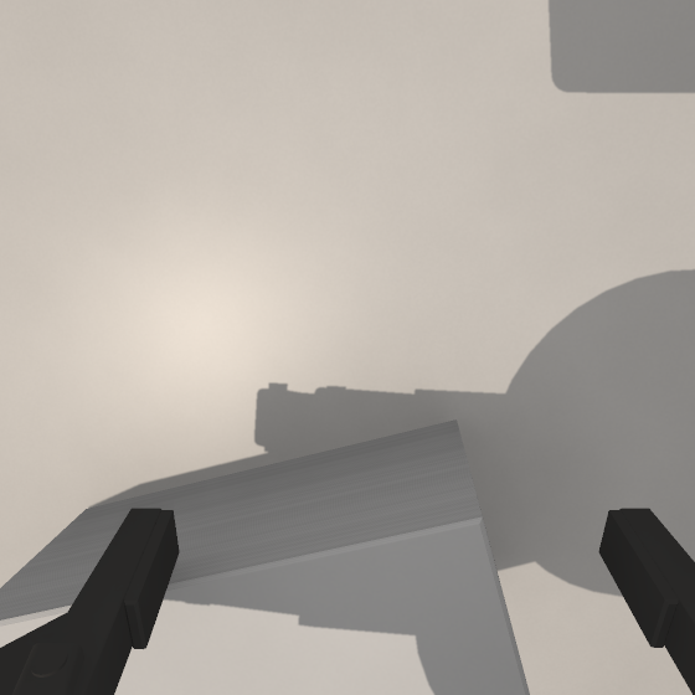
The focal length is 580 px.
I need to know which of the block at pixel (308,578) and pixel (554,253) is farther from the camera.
Pixel (554,253)
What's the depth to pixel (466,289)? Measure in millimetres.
144 mm
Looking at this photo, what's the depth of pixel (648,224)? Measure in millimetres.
137 mm
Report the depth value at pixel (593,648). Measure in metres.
0.163 m
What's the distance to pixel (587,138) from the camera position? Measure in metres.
0.134 m
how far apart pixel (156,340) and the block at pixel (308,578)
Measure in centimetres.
7.8 cm
